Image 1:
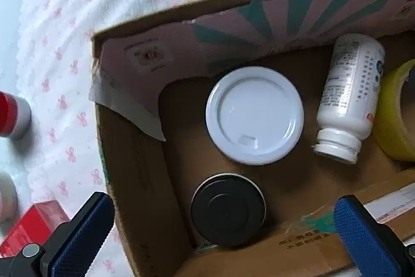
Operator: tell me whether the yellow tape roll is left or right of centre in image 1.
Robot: right
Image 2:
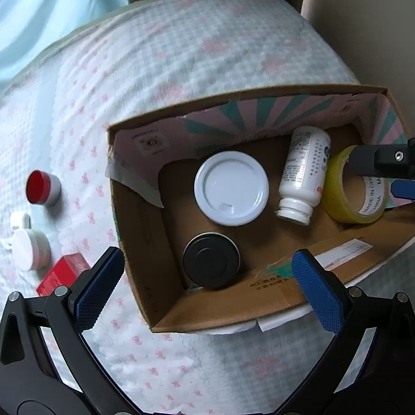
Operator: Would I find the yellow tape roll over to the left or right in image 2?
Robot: right
